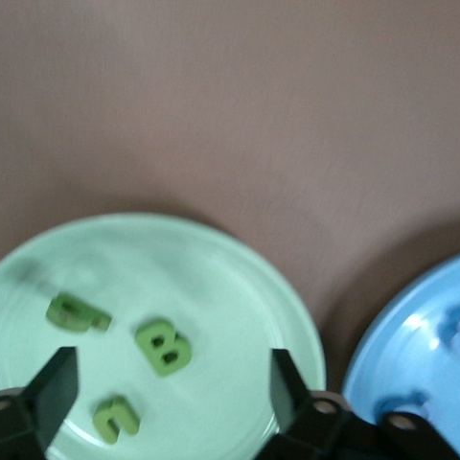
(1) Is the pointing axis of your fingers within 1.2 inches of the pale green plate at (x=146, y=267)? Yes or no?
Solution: no
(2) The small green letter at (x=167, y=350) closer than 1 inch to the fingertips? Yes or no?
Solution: no
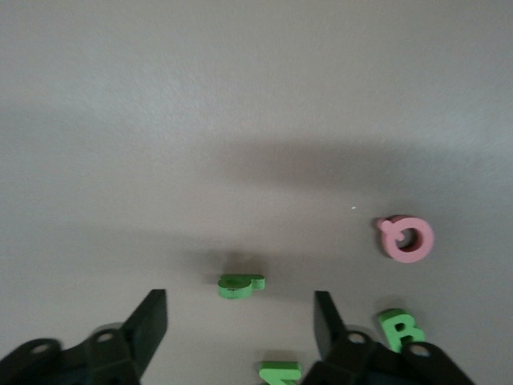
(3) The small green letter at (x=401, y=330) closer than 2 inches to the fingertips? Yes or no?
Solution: no
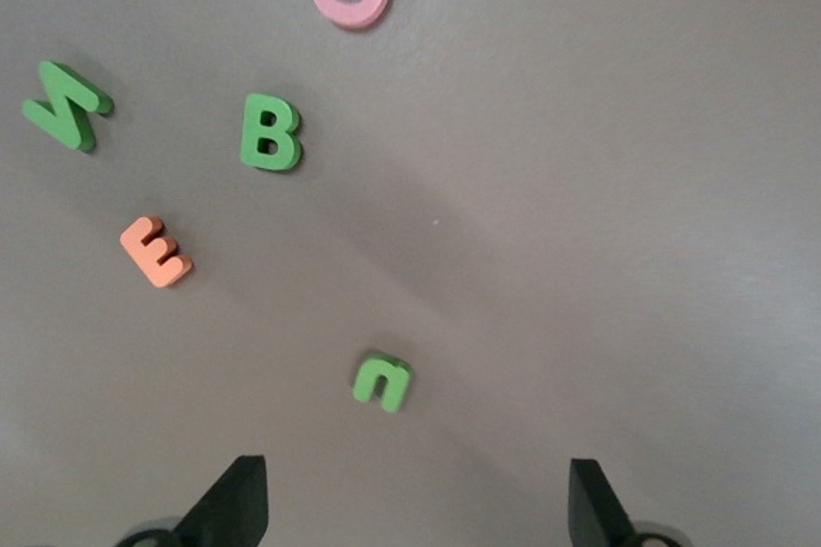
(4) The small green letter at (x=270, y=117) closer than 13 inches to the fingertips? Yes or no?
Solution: yes
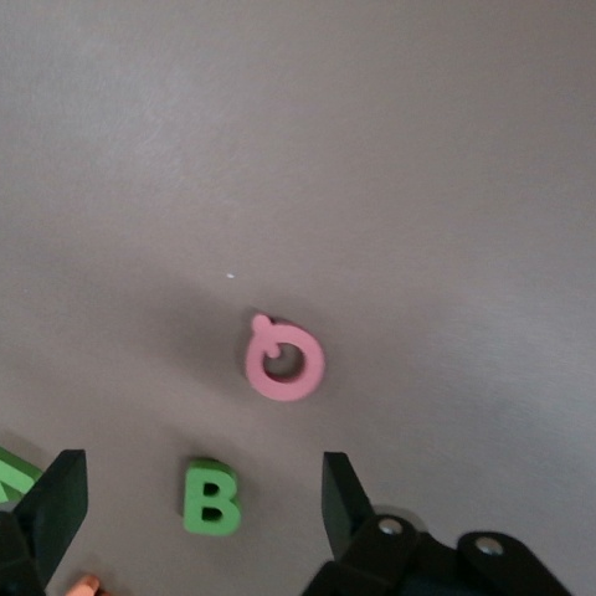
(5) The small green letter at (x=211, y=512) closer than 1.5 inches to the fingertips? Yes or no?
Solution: no
